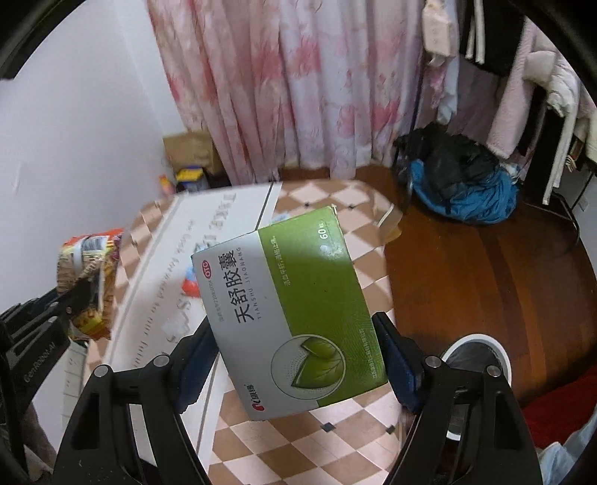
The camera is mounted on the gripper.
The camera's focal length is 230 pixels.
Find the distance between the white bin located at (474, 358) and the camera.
41.0 centimeters.
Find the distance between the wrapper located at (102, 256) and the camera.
13.8 centimeters.
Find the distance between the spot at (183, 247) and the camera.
39.8 centimeters.
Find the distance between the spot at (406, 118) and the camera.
82.1 centimeters.
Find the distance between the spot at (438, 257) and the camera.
78.1 centimeters.
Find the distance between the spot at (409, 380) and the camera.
6.4 centimeters.
